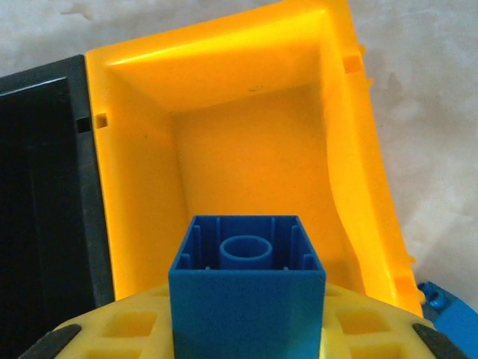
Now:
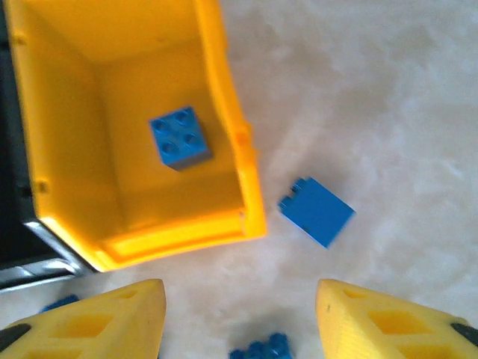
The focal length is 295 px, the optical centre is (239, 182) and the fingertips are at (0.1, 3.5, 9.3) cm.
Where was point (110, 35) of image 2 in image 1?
[198, 90]
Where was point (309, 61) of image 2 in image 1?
[444, 124]
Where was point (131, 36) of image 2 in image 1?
[221, 88]
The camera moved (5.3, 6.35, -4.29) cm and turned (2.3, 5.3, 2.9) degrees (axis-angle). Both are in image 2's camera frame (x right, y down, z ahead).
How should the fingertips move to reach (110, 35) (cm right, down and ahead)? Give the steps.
Match in image 1: (198, 90)
Lens distortion: small
With the camera's turn undone = (198, 90) rotated by (-2.3, -5.3, -2.9) degrees = (166, 104)
Shift in y = 104 - 35 = 69 px
Pixels from centre = 104 - 182 = -78 px
Depth = (focal length × move down - pixels from centre × move ahead) / shift = (295 × 6.35 - (-78) × (-4.29)) / 69 = (1873.25 - 334.62) / 69 = 1538.63 / 69 = 22.3 cm
Right of the camera ≈ -9.8 cm
Down from the camera ≈ -11.3 cm
From the fingertips = (right, down, depth) - fingertips = (-9.8, -11.3, 22.3) - (0.1, 3.5, 9.3) = (-9.9, -14.8, 13.0) cm
Would closing now pinch that exact spot? no
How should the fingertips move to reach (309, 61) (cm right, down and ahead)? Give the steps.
Match in image 1: (444, 124)
Lens distortion: small
With the camera's turn undone = (444, 124) rotated by (-2.3, -5.3, -2.9) degrees = (402, 130)
Shift in x = 402 - 309 = 93 px
Pixels from centre = 402 - 239 = 163 px
Depth = (focal length × move right - pixels from centre × move ahead) / shift = (295 × 5.3 - 163 × (-4.29)) / 93 = (1563.5 - (-699.27)) / 93 = 2262.77 / 93 = 24.3 cm
Right of the camera = (x - centre x) × depth / focal length = (309 - 239) × 24.3 / 295 = 5.8 cm
Down from the camera = (y - centre y) × depth / focal length = (61 - 182) × 24.3 / 295 = -10.0 cm
From the fingertips = (right, down, depth) - fingertips = (5.8, -10.0, 24.3) - (0.1, 3.5, 9.3) = (5.7, -13.5, 15.0) cm
Would closing now pinch that exact spot? no
